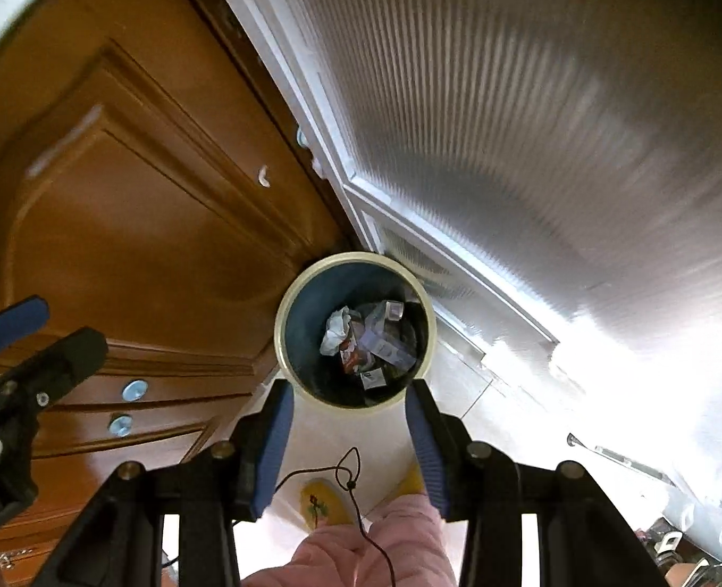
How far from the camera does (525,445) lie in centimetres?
57.9

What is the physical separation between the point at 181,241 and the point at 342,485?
60.9 cm

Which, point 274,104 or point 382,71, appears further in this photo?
point 274,104

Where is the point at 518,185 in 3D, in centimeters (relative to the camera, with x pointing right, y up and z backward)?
(7.8, 5.3, -14.2)

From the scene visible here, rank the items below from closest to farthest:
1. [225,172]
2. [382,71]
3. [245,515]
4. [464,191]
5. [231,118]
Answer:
[245,515] < [382,71] < [464,191] < [231,118] < [225,172]

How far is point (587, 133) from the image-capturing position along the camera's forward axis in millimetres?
82

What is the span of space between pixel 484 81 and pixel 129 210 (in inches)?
9.76

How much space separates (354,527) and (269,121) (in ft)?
2.30

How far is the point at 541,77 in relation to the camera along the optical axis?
3.03 inches

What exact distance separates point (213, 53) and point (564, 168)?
227 mm

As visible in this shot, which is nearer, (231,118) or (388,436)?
(231,118)

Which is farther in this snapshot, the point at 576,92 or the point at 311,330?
the point at 311,330

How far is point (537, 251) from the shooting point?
0.18 metres

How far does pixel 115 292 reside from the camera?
0.753ft

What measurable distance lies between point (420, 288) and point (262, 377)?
15.76 inches

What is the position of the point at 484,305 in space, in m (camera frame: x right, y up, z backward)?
(0.133, -0.013, -0.334)

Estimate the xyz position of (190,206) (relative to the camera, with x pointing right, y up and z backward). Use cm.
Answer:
(-15.0, 7.8, -25.3)

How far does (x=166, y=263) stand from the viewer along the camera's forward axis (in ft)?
0.88

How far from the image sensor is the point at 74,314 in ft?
0.64

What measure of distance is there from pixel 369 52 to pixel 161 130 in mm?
156

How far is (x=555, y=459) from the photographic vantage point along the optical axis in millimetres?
555

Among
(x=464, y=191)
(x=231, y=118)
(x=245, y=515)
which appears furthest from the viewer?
(x=231, y=118)

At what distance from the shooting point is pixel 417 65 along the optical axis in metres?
0.11
